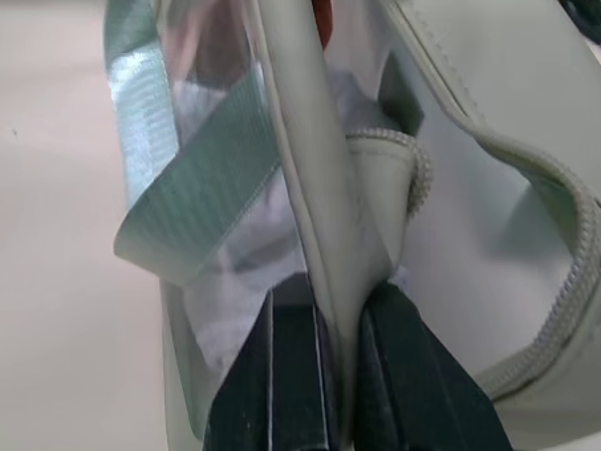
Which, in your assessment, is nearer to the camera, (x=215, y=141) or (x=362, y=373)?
(x=362, y=373)

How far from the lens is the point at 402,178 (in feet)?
0.306

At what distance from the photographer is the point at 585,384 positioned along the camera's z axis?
81 millimetres

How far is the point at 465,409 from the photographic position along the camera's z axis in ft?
0.206

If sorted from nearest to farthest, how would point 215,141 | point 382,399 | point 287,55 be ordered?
point 382,399 → point 287,55 → point 215,141

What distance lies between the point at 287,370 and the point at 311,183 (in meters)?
0.028

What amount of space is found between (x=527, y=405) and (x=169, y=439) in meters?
0.152

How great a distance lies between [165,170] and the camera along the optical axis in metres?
0.125

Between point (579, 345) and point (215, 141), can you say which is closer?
point (579, 345)

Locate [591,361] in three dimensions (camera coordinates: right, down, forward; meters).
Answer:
(0.043, 0.020, 0.079)

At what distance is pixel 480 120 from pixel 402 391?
0.060 m

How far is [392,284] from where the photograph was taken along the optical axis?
80 mm

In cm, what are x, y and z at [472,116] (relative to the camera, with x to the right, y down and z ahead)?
(3.3, -2.1, 10.2)

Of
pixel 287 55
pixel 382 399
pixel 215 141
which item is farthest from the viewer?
pixel 215 141

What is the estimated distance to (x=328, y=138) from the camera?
8.0 centimetres

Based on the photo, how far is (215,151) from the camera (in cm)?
11.7

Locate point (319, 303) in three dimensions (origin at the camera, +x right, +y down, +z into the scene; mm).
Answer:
(3, 11, 75)

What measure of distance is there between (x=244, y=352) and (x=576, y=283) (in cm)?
4.9

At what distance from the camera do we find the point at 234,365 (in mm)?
67

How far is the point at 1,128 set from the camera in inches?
10.09

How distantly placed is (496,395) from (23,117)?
263 millimetres

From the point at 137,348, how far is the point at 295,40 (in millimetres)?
165
